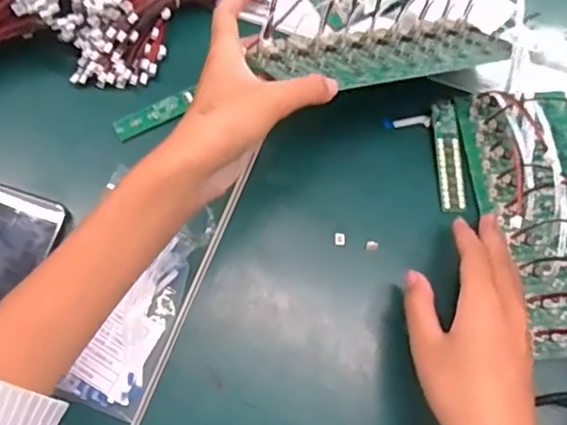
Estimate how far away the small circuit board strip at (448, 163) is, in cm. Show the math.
Edge pixels: (441, 100), (454, 213)
True span ≈ 8.4 cm
Apparent span = √((454 − 441)² + (213 − 100)²) = 114 px
Focal length ≈ 590 px
Distance from the camera = focal length × true span / apparent span = 590 × 8.4 / 114 = 43.5 cm
